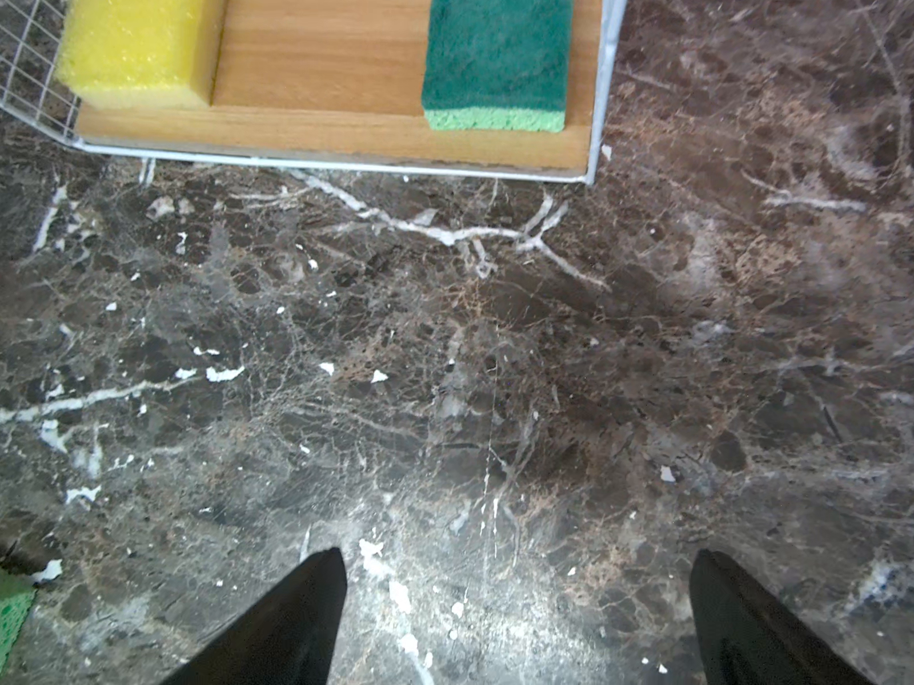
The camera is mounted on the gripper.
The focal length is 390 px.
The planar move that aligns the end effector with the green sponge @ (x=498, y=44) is 1 centimeter left and 13 centimeters up.
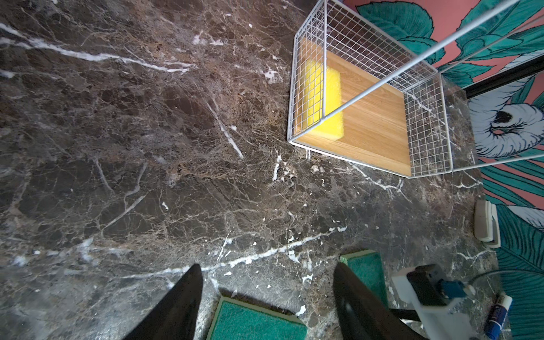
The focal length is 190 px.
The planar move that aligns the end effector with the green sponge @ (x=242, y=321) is 3 centimeters left and 15 centimeters down.
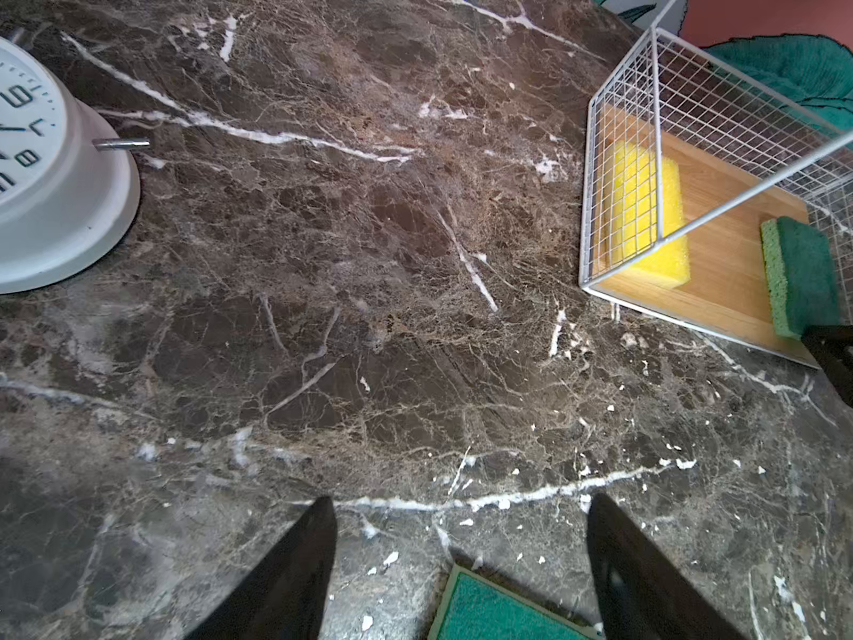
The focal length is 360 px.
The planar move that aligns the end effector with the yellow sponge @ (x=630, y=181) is 15 centimeters right and 4 centimeters up.
